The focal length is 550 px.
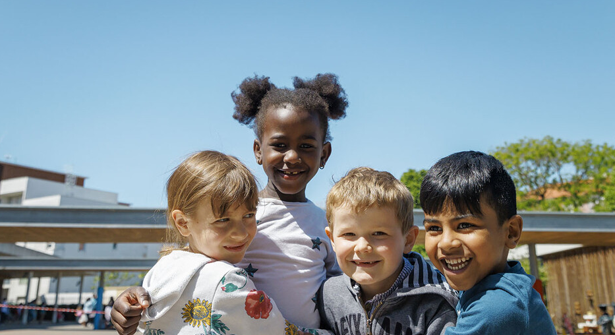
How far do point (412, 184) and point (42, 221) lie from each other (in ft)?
55.3

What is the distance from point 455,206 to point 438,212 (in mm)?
58

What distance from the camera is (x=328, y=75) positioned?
3.14m

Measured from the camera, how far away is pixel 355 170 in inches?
82.2

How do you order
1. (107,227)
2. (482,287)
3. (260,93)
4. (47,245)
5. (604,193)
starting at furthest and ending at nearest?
1. (47,245)
2. (604,193)
3. (107,227)
4. (260,93)
5. (482,287)

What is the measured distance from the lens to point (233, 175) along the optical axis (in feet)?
6.54

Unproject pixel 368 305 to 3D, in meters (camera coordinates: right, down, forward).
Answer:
(0.22, 0.49, 1.94)

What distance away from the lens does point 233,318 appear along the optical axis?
1766 mm

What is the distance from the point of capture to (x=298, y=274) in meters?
2.14

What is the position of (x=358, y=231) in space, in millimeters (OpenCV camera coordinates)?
(178, 222, 1905)

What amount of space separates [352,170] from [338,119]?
1.09 metres

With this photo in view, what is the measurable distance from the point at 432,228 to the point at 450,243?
83 millimetres

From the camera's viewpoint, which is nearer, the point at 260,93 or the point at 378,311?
the point at 378,311

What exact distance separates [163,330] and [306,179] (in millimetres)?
948

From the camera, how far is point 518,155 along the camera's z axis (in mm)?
35820

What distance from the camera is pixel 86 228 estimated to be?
14962 millimetres

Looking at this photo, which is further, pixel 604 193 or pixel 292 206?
pixel 604 193

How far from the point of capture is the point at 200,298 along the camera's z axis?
1821 mm

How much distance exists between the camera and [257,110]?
3036 mm

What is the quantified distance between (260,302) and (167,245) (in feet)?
2.06

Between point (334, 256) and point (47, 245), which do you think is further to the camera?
point (47, 245)

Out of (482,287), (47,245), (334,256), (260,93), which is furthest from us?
(47,245)

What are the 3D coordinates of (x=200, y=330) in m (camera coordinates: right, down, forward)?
(-0.35, 0.54, 1.81)
